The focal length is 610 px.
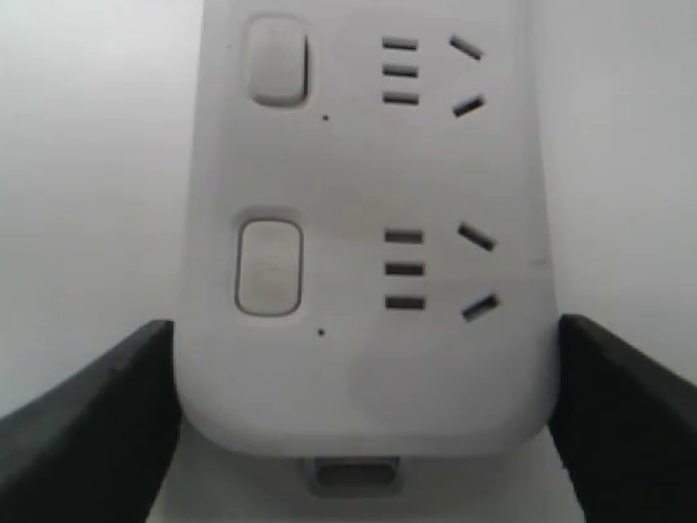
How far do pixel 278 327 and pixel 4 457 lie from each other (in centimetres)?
4.4

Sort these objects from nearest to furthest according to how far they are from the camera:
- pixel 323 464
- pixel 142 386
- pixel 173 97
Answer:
pixel 142 386, pixel 323 464, pixel 173 97

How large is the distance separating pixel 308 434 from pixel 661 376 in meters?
0.055

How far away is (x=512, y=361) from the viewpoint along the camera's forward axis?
0.358 ft

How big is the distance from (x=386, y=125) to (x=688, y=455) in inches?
2.90

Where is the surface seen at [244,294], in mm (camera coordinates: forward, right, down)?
(107, -18, 6)

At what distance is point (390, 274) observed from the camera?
0.362ft

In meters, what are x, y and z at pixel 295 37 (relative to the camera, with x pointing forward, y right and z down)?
(0.120, -0.011, -0.045)

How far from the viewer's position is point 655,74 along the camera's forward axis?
0.537 feet

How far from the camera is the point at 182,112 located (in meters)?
0.145

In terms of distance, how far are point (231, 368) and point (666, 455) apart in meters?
0.066

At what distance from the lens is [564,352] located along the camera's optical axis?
0.114 meters

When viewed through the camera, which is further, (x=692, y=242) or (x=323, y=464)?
(x=692, y=242)

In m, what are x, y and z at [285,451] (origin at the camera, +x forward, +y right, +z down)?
(0.102, -0.010, 0.031)

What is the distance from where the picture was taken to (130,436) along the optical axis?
10.1 centimetres

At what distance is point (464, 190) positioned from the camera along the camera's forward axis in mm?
117

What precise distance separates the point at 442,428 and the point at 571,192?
7.7 cm

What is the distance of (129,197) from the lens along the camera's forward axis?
0.455 ft

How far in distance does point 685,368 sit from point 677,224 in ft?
0.117

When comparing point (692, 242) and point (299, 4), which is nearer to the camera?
point (299, 4)

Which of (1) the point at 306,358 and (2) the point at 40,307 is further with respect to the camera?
(2) the point at 40,307

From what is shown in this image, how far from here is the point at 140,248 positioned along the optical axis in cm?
13.7

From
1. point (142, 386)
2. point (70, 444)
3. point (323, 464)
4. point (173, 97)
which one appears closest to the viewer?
point (70, 444)
